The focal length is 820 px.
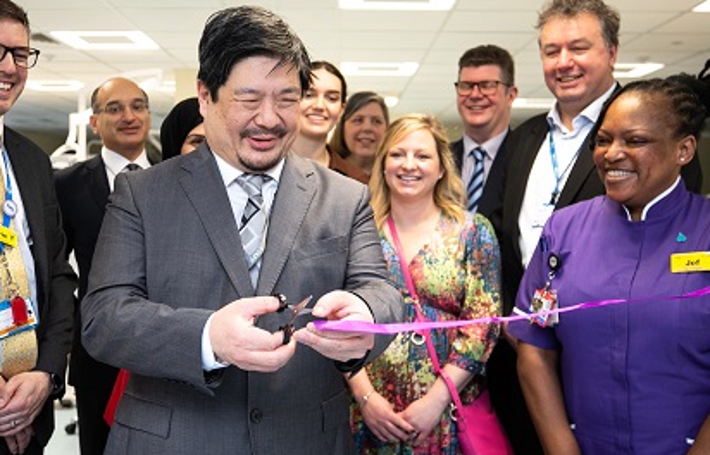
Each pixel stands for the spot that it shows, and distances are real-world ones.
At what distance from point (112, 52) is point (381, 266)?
26.5ft

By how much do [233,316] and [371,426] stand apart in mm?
1071

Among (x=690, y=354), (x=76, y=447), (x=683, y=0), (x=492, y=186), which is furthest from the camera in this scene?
(x=683, y=0)

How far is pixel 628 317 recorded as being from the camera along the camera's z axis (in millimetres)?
1834

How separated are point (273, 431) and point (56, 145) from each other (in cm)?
2034

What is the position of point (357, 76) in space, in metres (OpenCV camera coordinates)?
(0.03, -2.01, 10.97)

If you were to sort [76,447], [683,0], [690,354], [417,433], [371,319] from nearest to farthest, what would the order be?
[371,319]
[690,354]
[417,433]
[76,447]
[683,0]

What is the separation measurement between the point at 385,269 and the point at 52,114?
1415 centimetres

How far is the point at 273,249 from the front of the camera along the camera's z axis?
5.12ft

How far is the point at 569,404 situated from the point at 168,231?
1061 mm

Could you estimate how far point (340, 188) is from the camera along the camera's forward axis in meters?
1.72

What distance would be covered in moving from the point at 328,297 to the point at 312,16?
617 centimetres

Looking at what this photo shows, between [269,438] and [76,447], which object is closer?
[269,438]

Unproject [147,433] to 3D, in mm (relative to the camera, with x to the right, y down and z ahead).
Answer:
(-393, 389, 1526)

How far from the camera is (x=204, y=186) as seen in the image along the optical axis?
159 centimetres

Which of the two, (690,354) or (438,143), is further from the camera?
(438,143)

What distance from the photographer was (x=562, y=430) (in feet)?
6.51

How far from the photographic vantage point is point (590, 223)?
79.7 inches

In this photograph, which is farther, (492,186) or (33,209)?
(492,186)

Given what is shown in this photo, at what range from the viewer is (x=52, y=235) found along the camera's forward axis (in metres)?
2.13

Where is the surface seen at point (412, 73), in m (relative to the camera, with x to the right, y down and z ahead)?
(0.74, -1.98, 10.60)

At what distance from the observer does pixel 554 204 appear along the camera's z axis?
8.22ft

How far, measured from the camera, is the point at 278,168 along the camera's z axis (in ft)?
5.48
